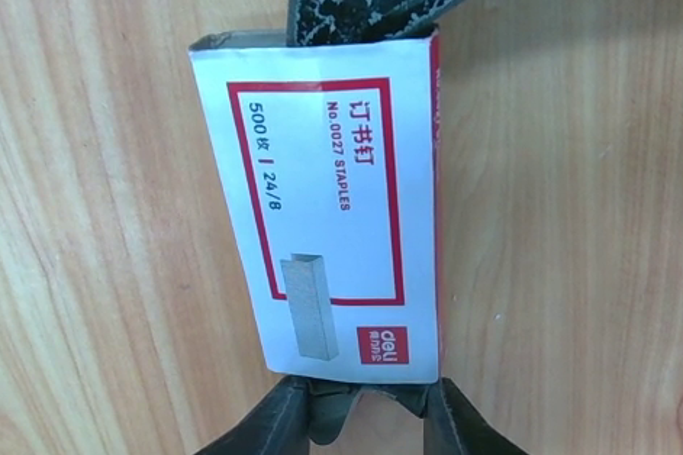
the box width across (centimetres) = 3.7
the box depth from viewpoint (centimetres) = 9.9
